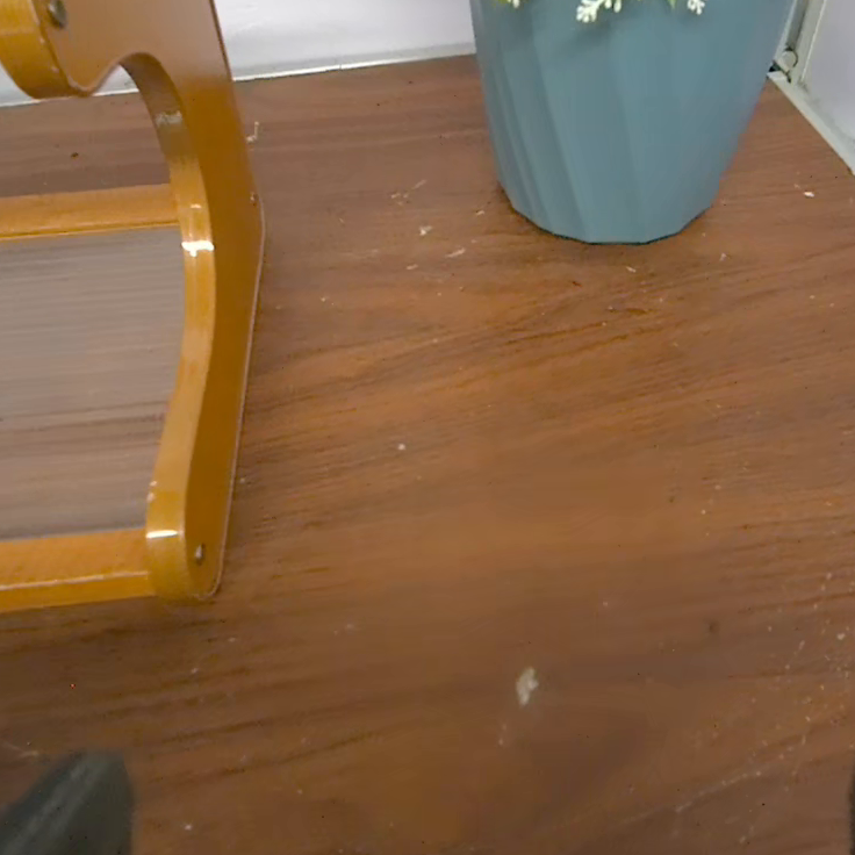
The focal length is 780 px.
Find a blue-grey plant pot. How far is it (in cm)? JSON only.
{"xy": [620, 108], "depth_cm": 30.3}
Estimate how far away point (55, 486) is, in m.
0.271
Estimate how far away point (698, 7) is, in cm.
26.3
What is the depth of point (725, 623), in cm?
24.2
